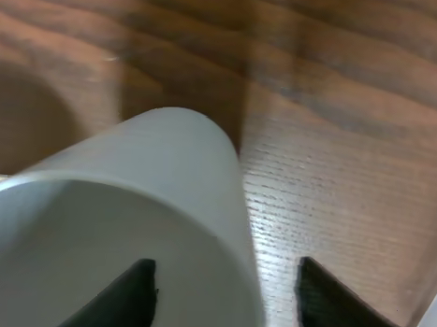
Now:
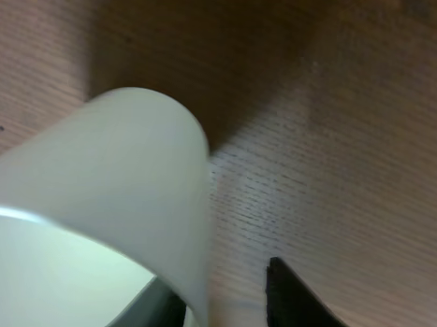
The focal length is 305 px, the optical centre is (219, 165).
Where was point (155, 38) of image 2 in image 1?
[5, 142]
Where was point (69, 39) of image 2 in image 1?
out of view
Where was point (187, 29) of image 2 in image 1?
[23, 132]
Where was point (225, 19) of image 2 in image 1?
[45, 120]
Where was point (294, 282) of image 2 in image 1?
on the gripper
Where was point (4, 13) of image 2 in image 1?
out of view
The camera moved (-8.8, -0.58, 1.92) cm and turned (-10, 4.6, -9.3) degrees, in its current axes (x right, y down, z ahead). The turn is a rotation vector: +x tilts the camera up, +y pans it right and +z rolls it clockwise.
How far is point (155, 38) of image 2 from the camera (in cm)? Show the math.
Same point in image 1: (5, 142)
Lens distortion: small
Without the rotation = (5, 142) rotated by (10, -4.6, 9.3) degrees = (-32, 43)
Parallax in x = -32 - 155 = -187 px
Pixels from centre = -32 - 219 = -251 px
Depth = (focal length * move right - pixels from centre * move ahead) / parallax = (305 * (-8.8) - (-251) * 1.92) / (-187) = (-2684 - (-481.92)) / (-187) = -2202.08 / (-187) = 11.8 cm
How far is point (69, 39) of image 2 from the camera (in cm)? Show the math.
Same point in image 1: out of view, so can't triangulate
Depth: about 11.9 cm
